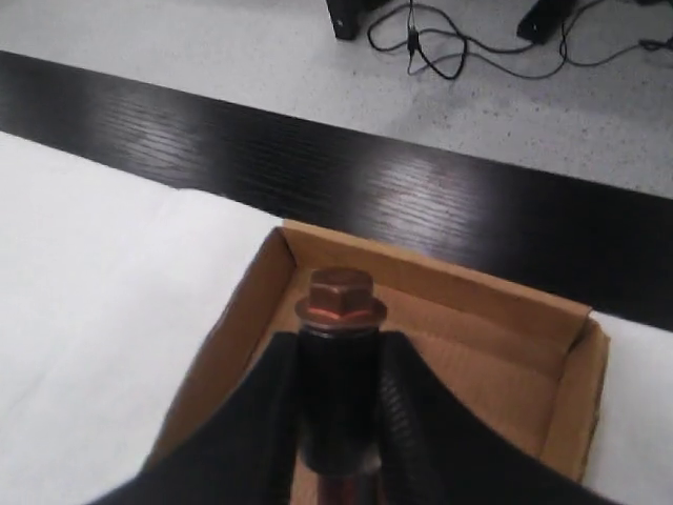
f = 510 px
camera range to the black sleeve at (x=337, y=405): 0.10 meters
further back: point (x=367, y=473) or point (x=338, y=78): point (x=338, y=78)
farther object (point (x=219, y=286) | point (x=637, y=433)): point (x=219, y=286)
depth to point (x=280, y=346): 0.11 meters
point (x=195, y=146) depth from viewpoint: 0.37 meters
